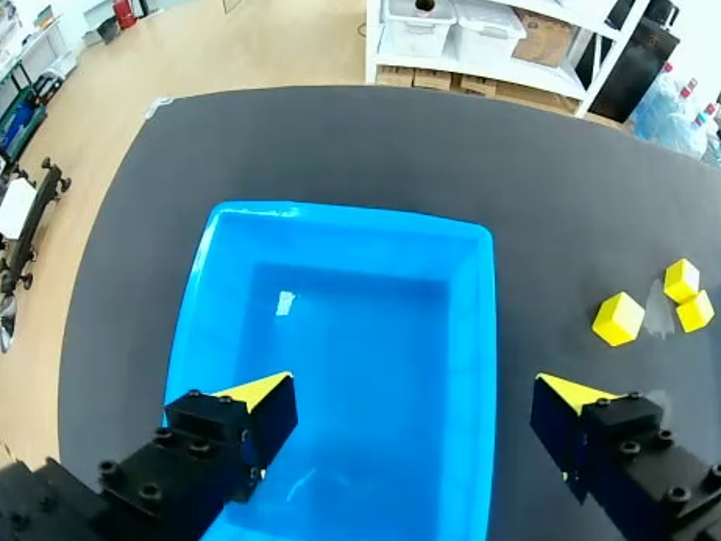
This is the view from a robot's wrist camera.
The z-distance from the camera to point <579, 251> is 9.8 in.
Point <373, 454> has a depth from the camera of 7.8 in.
The camera sees point <426, 465> at a depth of 7.6 in.
In the depth comparison of point <331, 66> and point <237, 217>, the closer one is point <237, 217>.
Point <233, 315> lies at a distance from point <331, 66> of about 64.0 in.
